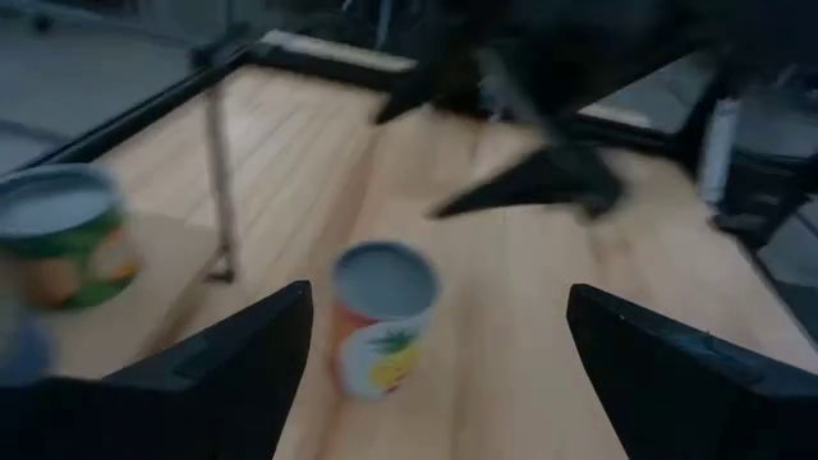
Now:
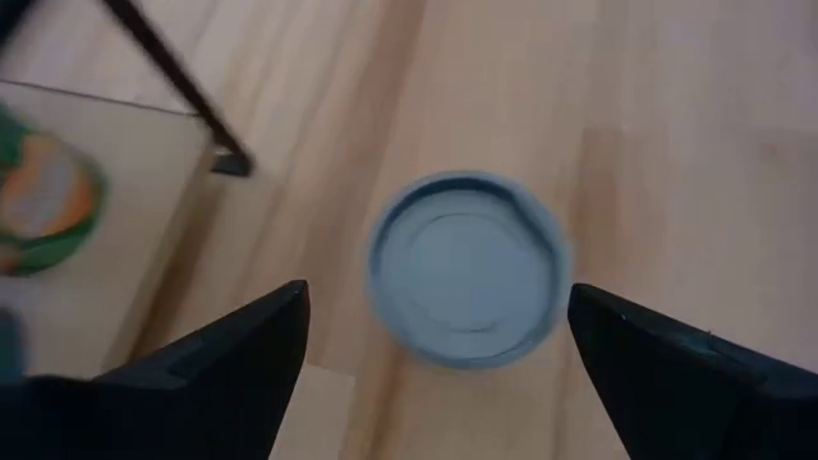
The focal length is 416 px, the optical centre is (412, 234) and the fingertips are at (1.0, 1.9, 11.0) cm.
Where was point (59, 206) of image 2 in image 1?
[120, 264]
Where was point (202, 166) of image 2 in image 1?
[205, 269]
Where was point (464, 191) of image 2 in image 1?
[387, 254]
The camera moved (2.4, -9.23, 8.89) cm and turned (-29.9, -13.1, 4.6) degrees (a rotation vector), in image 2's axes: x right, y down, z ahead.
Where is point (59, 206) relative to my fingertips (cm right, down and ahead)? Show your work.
Same point in image 1: (120, 264)
Lens distortion: small
Without the rotation = (120, 264) rotated by (29.9, 13.1, -4.6) degrees = (222, 63)
Parallax in x = 222 - 59 = 163 px
Pixels from centre = 222 - 412 = -190 px
Depth = (focal length * move right - pixels from centre * move ahead) / parallax = (416 * 2.4 - (-190) * 8.89) / 163 = (998.4 - (-1689.1)) / 163 = 2687.5 / 163 = 16.5 cm
Right of the camera ≈ -14.2 cm
Down from the camera ≈ -1.1 cm
Offset = (right, down, depth) - fingertips = (-14.2, -1.1, 16.5) - (1.0, 1.9, 11.0) = (-15.2, -3.0, 5.5) cm
If I closed now, would that point be between the fingertips? no
